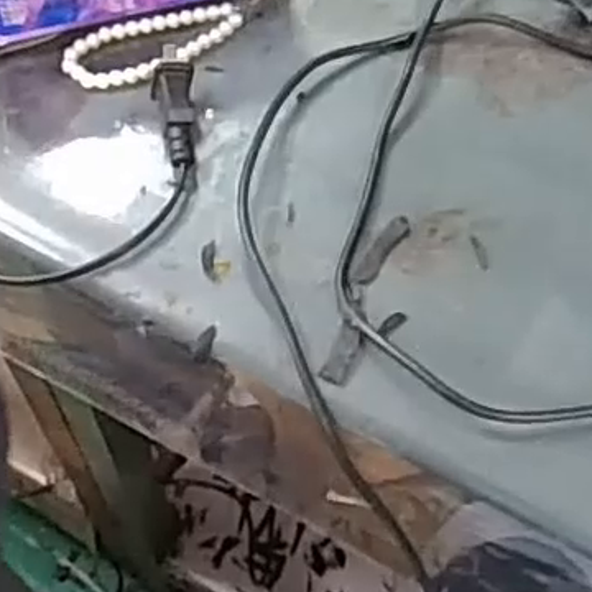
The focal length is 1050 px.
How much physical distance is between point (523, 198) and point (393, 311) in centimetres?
9.1

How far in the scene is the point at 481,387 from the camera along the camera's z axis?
0.443 meters

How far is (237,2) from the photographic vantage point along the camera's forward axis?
56.1cm

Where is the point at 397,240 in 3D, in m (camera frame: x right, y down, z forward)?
(0.047, -0.026, 0.485)

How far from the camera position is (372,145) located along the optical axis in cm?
51.0

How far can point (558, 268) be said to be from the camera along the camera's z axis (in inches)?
18.79

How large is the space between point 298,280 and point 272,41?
0.169 meters

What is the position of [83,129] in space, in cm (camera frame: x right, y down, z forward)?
(-10.8, -8.4, 52.8)

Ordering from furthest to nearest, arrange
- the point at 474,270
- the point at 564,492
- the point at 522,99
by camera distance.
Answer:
1. the point at 522,99
2. the point at 474,270
3. the point at 564,492

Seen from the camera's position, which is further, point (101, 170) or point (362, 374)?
point (101, 170)

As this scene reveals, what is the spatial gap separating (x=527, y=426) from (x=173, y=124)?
219 millimetres

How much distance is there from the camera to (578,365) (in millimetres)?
448

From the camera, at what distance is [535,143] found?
1.698 feet

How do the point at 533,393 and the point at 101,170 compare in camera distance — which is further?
the point at 101,170

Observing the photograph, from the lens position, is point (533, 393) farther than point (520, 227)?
No

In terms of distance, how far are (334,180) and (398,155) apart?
0.113ft

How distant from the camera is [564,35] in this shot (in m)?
0.560

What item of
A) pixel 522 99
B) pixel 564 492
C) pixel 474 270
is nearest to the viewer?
pixel 564 492

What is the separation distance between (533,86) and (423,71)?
58mm

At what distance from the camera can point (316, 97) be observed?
53.1 cm

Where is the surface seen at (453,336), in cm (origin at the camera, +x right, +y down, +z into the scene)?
(6.9, 1.8, 45.9)

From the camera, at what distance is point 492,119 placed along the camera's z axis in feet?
1.718

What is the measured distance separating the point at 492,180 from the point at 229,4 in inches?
6.90
